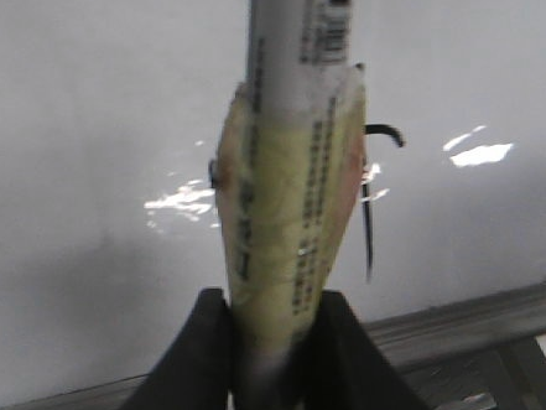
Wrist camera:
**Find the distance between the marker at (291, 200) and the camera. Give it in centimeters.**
9.6 centimeters.

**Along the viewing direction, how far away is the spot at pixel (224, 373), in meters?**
0.088 meters.

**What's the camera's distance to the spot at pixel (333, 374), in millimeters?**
88 millimeters.

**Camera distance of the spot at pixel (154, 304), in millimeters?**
189 millimeters.

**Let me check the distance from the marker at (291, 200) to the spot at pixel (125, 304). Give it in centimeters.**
10.5 centimeters.

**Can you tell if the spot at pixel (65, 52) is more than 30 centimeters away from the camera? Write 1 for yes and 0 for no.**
0

